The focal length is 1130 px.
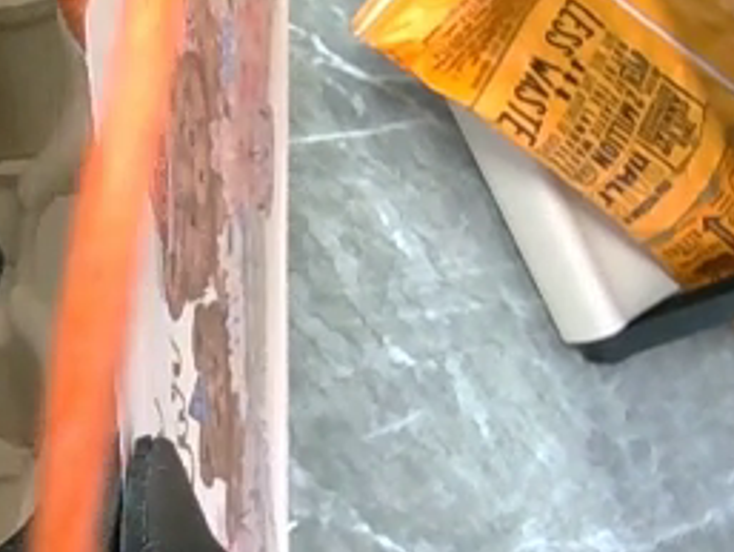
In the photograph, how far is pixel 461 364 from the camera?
0.49 meters

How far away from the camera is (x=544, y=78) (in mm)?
443

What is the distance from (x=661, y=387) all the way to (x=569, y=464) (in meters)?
0.06

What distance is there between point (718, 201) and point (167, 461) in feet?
1.25

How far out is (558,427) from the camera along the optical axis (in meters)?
0.51

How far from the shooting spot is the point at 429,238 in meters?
0.49

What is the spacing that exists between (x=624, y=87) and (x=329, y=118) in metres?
0.11

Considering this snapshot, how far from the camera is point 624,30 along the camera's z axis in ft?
1.51

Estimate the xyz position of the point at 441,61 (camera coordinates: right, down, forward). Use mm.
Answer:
(26, -79, 429)

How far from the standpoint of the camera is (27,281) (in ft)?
0.76

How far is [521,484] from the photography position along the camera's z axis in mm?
500

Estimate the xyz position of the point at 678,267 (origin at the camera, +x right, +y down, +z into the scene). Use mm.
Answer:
(125, -3, 492)

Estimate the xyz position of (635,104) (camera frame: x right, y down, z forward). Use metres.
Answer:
(0.101, -0.066, 0.460)

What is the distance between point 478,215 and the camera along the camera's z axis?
0.50m

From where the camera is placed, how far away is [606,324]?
490 millimetres
